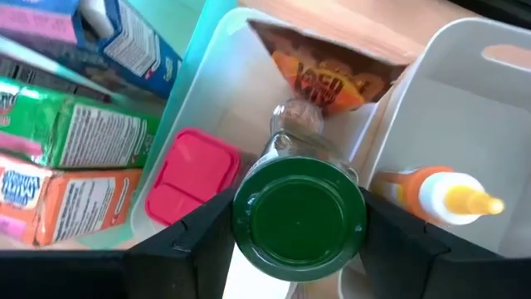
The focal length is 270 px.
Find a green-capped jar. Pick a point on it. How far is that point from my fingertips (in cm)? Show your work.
Where the fingertips would meet: at (292, 199), depth ≈ 11.0 cm
Green-capped jar: at (299, 208), depth ≈ 8.6 cm
Ahead = object depth - fingertip depth = 8.6 - 11.0 = -2.4 cm
Right of the fingertips ≈ 0.0 cm
Down from the fingertips ≈ -0.1 cm
Straight-line distance = √(ahead² + right² + down²) = √((-2.4)² + 0.0² + (-0.1)²) = 2.4 cm
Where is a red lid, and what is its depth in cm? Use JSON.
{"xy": [200, 169], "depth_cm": 17.1}
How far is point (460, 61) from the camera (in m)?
0.196
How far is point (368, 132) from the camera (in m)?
0.240
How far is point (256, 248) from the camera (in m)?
0.088
